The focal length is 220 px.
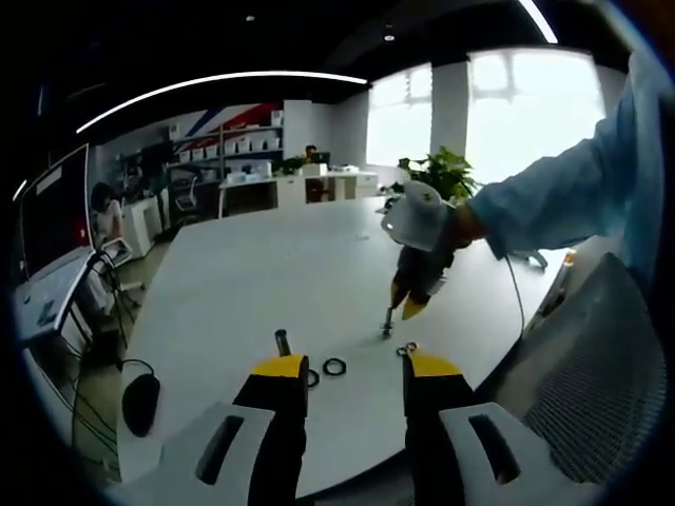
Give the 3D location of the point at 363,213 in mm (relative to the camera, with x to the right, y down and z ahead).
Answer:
(57, -214, 1073)

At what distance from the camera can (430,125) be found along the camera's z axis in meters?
2.78

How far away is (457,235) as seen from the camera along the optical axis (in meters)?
0.26

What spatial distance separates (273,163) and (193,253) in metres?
3.34

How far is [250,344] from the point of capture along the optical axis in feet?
1.08

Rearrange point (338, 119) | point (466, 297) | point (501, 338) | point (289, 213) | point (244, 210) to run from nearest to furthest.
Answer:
point (501, 338) < point (466, 297) < point (289, 213) < point (244, 210) < point (338, 119)

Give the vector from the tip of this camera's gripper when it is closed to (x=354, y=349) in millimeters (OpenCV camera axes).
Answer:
(8, 97, 211)

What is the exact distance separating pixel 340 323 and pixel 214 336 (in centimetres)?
23.8

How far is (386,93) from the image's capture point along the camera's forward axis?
353.4 centimetres

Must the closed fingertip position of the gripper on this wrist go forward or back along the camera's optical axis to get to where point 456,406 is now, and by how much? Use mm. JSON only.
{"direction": "back", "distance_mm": 64}

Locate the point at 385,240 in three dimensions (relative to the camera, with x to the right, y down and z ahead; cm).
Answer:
(11.6, -5.6, 75.7)

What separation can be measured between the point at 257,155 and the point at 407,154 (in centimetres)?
355.9

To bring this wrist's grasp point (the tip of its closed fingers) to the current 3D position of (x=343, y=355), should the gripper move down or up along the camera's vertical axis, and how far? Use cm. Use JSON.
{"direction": "down", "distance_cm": 10.3}

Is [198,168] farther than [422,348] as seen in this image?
Yes

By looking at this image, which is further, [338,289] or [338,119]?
[338,119]

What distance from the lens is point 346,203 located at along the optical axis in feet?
4.17

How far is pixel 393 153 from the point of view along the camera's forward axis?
12.529ft

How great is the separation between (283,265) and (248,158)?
17.246 ft

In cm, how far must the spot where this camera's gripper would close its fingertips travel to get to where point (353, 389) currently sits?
19.3

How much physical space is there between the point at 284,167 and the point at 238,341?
3.64 metres

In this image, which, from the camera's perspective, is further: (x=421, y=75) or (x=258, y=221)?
(x=421, y=75)

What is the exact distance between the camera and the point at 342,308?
431mm

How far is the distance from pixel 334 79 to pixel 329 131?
62.44 inches

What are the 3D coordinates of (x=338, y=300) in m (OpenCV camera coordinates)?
(-0.028, 0.090, 0.452)

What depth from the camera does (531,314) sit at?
381 millimetres

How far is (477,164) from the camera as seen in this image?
234.9 centimetres

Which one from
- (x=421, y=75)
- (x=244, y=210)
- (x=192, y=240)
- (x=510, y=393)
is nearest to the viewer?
(x=510, y=393)
